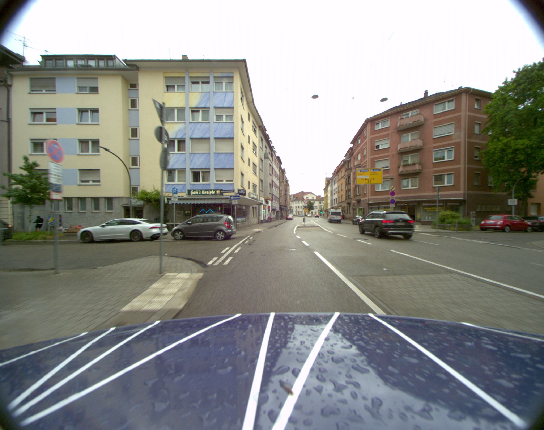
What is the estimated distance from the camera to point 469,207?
2378cm

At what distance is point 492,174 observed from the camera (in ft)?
70.4

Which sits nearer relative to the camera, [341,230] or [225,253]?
[225,253]

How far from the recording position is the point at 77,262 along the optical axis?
7052mm

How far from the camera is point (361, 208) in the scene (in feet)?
115

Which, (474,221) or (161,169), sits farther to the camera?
(474,221)

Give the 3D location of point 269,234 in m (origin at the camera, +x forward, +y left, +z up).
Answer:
(15.74, 0.32, -1.43)

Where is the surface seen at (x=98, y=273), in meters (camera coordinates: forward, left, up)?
(5.99, 5.47, -1.75)

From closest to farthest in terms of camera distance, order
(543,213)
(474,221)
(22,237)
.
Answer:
(22,237) < (474,221) < (543,213)

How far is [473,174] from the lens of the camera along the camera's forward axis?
2394 cm

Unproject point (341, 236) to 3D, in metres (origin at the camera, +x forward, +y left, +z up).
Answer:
(15.39, -5.48, -1.60)

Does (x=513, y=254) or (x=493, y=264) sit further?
(x=513, y=254)

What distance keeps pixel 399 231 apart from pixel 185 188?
1639cm

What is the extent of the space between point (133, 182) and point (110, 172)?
188cm

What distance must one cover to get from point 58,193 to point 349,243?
12627mm

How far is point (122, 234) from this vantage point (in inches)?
441

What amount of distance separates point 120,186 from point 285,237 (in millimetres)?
15550

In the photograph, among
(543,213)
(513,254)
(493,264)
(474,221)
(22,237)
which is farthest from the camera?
(543,213)

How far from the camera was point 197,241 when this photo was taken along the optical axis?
12.2m

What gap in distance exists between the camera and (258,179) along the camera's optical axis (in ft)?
90.5

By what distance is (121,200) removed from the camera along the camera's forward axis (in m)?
17.5

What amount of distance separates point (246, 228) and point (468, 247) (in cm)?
1685

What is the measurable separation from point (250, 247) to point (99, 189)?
17082 millimetres
